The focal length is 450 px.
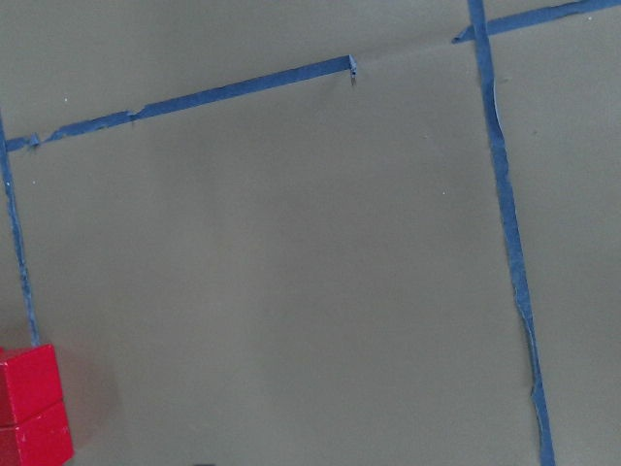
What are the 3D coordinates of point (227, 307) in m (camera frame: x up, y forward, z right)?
(-0.060, 0.356, -0.067)

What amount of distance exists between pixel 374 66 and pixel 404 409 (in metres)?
0.254

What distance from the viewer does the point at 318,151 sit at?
0.337 metres

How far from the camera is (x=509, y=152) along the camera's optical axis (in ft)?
1.025

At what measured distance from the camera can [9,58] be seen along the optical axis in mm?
383

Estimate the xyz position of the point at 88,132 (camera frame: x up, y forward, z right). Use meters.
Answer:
(0.082, 0.372, -0.185)

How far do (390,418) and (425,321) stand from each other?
79mm

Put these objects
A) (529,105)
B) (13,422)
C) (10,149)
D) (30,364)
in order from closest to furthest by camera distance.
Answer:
1. (529,105)
2. (13,422)
3. (30,364)
4. (10,149)

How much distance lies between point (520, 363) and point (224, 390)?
0.224 m

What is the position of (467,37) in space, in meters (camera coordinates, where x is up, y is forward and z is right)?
(0.136, 0.314, 0.109)

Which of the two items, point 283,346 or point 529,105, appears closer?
point 529,105

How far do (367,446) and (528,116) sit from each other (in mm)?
266

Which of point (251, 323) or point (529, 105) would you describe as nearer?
point (529, 105)

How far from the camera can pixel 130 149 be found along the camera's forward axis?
366 millimetres

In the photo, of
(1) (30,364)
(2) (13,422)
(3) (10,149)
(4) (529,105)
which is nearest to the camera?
(4) (529,105)

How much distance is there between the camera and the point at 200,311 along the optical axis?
14.19 inches

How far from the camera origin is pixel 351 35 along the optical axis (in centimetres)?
32.9

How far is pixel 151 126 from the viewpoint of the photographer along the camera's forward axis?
36.1cm

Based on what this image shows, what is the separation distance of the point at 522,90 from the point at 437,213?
101mm

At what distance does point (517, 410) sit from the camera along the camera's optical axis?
12.56 inches

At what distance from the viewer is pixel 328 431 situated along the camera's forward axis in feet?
1.133

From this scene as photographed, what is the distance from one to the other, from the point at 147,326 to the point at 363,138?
9.06 inches
